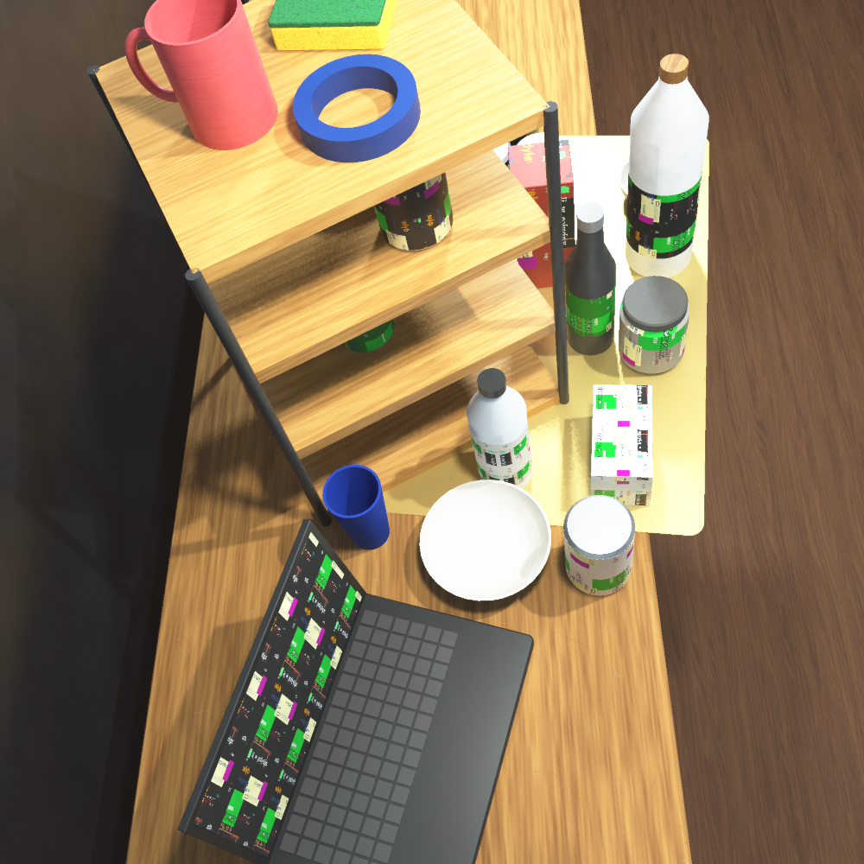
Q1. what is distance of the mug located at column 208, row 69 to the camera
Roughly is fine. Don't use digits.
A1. Thirty-one inches.

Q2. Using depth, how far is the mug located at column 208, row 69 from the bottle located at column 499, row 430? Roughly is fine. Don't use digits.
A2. Eighteen inches.

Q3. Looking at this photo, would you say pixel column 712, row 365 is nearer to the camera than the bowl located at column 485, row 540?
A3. No.

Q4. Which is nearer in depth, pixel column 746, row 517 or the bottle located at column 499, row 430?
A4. The bottle located at column 499, row 430.

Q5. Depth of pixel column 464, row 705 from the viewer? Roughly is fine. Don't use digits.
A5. Forty-one inches.

